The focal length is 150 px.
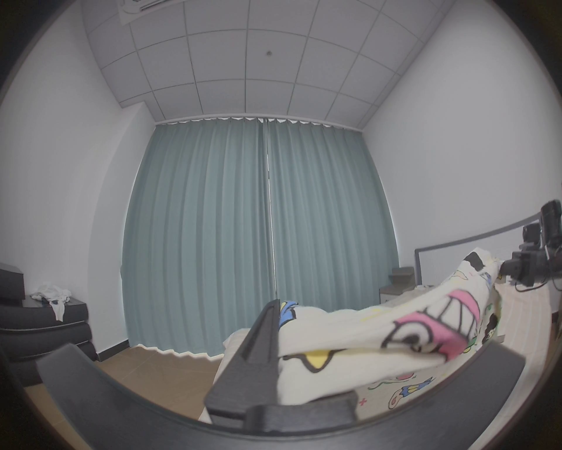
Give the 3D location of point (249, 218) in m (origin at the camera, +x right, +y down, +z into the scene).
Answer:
(-0.311, -0.062, 1.526)

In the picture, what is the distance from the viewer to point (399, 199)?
167.1 centimetres

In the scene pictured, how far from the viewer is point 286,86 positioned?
1489 millimetres

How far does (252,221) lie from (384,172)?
78.05 inches

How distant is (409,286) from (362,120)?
252.3cm

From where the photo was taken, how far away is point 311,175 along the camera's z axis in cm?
178.8

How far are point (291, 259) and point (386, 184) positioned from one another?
1.74 m

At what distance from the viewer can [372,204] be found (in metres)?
1.85

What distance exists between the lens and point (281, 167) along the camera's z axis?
1.72 m

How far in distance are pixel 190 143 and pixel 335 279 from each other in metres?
2.40

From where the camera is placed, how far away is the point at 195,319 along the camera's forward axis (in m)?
1.20

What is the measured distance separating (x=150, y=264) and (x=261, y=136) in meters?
2.00

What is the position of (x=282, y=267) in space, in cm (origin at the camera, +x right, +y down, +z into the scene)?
(1.6, 41.5, 145.0)

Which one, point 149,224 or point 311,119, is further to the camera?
point 311,119

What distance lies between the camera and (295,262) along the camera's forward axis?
149.0 centimetres

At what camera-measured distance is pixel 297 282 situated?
56.86 inches

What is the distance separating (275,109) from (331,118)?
2.878 feet

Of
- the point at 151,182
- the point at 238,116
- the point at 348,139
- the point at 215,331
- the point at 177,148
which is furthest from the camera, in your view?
the point at 348,139

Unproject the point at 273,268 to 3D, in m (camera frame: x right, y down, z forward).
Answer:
(-0.063, 0.414, 1.426)

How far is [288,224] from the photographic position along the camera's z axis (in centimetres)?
156.2

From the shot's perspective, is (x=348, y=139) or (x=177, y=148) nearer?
(x=177, y=148)

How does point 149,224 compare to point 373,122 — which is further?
point 373,122

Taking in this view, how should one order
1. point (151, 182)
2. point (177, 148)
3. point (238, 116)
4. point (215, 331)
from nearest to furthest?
point (215, 331) → point (151, 182) → point (177, 148) → point (238, 116)
